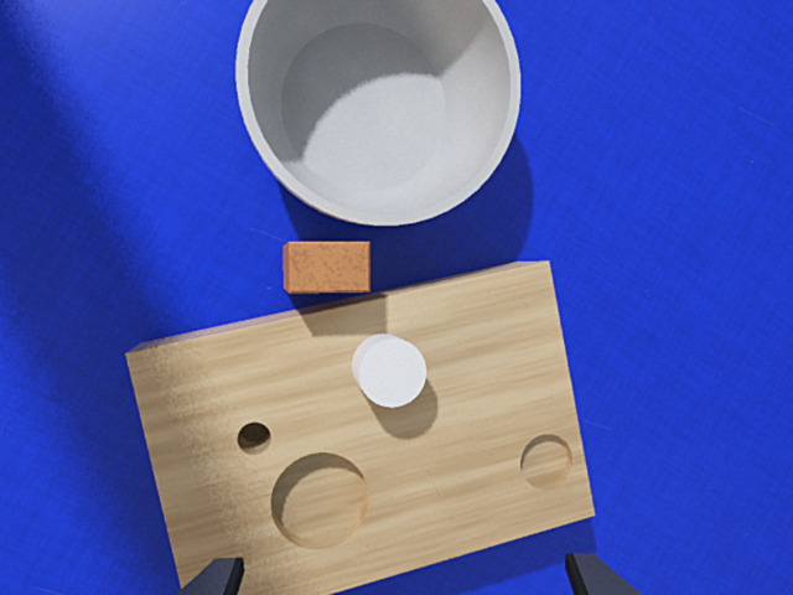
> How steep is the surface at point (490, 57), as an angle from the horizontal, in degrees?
82°
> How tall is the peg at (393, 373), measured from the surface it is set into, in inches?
0.7 in
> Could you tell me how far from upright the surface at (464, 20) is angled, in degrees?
12°
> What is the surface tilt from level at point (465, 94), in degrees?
64°
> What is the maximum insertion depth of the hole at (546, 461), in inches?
0.2 in
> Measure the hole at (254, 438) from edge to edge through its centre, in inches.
0.5 in
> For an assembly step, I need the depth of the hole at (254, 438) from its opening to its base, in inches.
0.8 in
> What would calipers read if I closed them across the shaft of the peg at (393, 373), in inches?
0.9 in
